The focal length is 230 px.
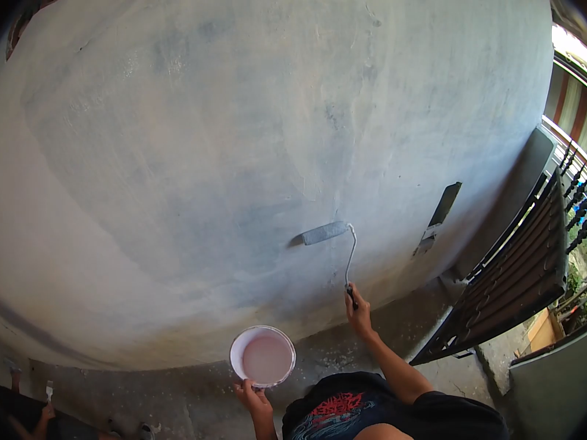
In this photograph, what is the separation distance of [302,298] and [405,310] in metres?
0.98

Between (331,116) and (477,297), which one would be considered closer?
(331,116)

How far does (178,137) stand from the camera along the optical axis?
0.31 meters

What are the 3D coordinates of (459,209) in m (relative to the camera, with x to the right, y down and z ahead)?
(0.709, -0.048, 0.782)

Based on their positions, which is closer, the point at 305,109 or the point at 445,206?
the point at 305,109

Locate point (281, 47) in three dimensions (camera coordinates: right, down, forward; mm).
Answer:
(-18, -250, 258)

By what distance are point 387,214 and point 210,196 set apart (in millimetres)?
485

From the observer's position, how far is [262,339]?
0.60m

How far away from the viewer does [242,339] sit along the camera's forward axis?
1.761ft

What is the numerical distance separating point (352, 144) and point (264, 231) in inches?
10.81

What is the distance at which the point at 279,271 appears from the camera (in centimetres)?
66.1

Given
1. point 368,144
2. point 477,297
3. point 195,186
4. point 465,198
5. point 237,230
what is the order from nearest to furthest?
point 195,186 < point 368,144 < point 237,230 < point 465,198 < point 477,297

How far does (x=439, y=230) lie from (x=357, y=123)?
2.400ft

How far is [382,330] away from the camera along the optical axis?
1.30 metres

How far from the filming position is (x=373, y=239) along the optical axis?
0.71 metres

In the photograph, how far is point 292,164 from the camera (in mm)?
415

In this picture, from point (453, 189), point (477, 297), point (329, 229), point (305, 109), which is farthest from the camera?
point (477, 297)

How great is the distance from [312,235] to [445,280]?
1471mm

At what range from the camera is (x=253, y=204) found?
17.99 inches

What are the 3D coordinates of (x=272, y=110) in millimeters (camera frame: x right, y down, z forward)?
(-34, -174, 328)

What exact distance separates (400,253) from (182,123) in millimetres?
888

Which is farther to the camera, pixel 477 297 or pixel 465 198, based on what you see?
pixel 477 297

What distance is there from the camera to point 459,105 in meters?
0.40
